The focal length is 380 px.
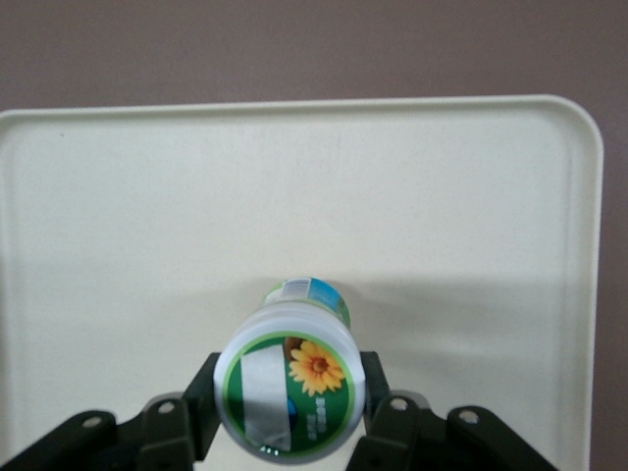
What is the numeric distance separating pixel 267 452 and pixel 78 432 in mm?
61

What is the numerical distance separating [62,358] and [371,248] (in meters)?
0.225

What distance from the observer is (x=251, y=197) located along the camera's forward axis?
0.242 meters

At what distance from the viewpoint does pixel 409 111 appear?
0.756 ft

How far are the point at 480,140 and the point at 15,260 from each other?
1.037 ft

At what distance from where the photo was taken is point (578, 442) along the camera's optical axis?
0.233 meters

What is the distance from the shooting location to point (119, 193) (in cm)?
24.8

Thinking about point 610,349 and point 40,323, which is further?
point 40,323

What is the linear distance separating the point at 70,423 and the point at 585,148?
0.897ft

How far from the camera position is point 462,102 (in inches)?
8.79

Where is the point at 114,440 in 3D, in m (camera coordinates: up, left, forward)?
(-0.055, 0.055, 0.100)

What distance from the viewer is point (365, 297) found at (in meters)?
0.240

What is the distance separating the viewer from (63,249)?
0.834ft

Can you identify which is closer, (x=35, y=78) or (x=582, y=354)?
(x=582, y=354)

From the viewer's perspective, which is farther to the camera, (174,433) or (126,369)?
(126,369)

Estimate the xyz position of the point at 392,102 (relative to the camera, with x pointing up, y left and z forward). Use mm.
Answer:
(80, -45, 227)

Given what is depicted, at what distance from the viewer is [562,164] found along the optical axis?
0.736ft

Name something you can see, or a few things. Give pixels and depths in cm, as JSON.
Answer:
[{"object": "green gum", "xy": [289, 392], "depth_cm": 12.9}]
